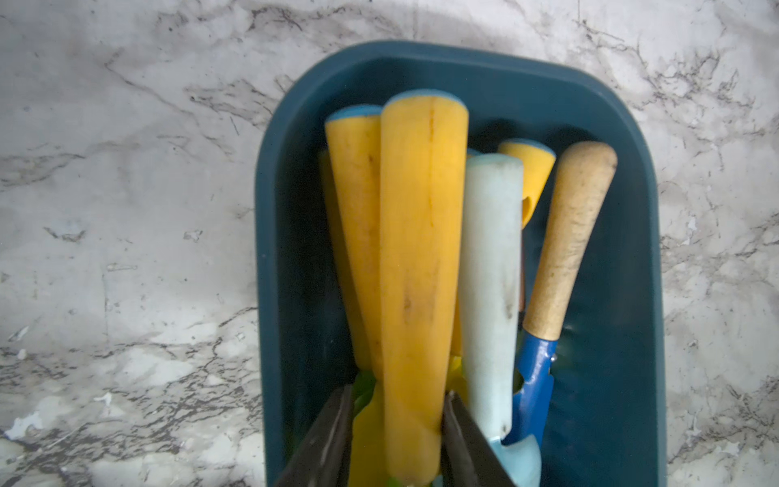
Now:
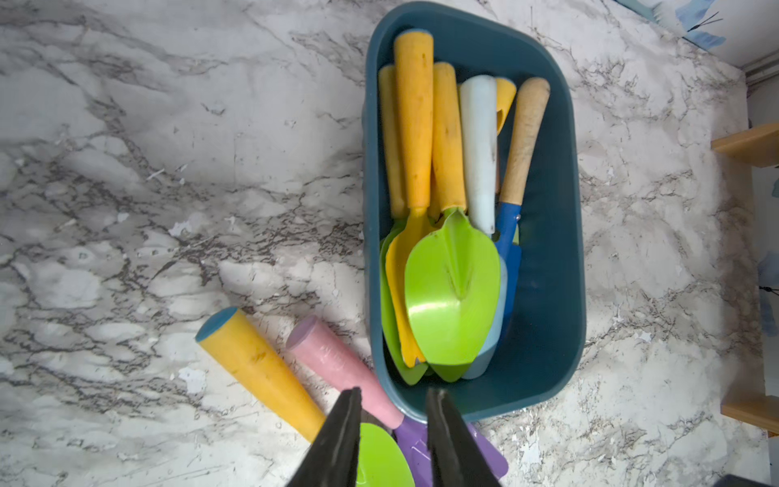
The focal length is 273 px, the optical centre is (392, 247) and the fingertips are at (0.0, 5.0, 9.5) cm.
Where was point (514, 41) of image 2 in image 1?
[556, 83]
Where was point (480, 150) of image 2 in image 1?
[487, 301]
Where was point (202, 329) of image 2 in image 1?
out of view
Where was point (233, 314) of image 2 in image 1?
out of view
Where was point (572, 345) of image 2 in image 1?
out of view
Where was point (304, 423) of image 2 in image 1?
out of view
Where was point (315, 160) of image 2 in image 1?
[235, 285]
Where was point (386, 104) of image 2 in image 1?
[332, 212]
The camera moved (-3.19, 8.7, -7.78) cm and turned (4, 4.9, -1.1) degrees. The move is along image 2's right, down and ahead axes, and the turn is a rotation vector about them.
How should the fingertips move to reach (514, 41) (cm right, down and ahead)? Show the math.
Match in image 1: (556, 83)
Lens distortion: small, but non-square pixels can throw off triangulation
Depth by eye ≈ 19.8 cm
Right of the camera ≈ 8.9 cm
Down from the camera ≈ -14.1 cm
Offset = (right, down, depth) - fingertips = (8.9, -14.1, 19.8) - (0.0, 5.0, 9.5) = (8.9, -19.1, 10.3) cm
Between the fingers? no
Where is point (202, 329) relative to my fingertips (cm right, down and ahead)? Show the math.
Match in image 1: out of view, so can't triangulate
Depth by eye ≈ 15.1 cm
Right of the camera ≈ -10.5 cm
Down from the camera ≈ 4.2 cm
Offset = (right, down, depth) - fingertips = (-10.5, 4.2, 15.1) - (0.0, 5.0, 9.5) = (-10.5, -0.8, 5.6) cm
Between the fingers? no
